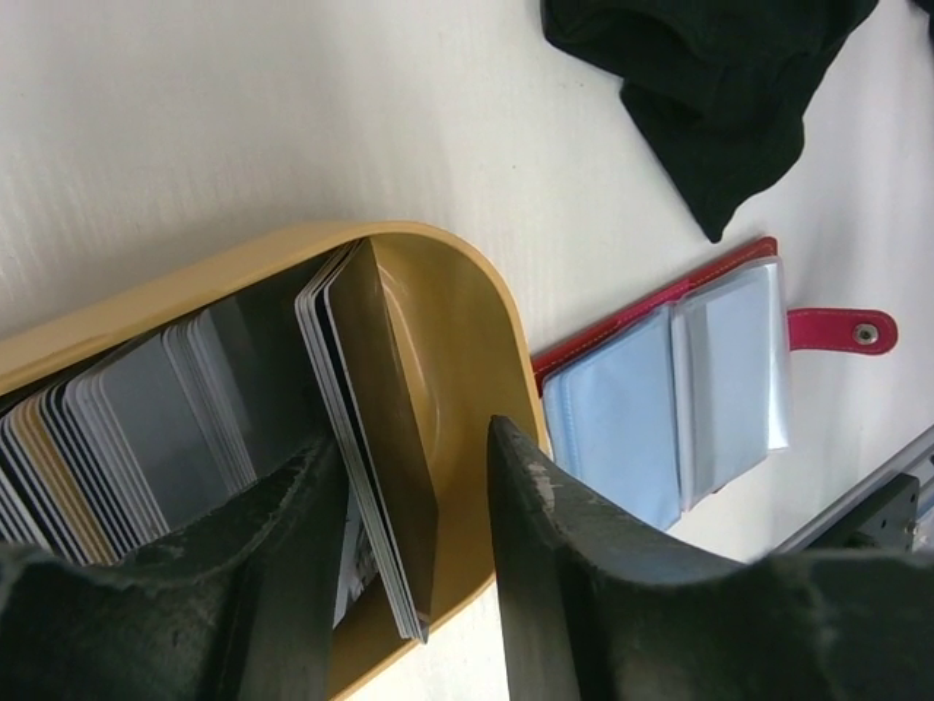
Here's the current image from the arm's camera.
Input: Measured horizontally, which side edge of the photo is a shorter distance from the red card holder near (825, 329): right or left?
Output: Right.
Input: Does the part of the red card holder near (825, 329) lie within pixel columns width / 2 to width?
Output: Yes.
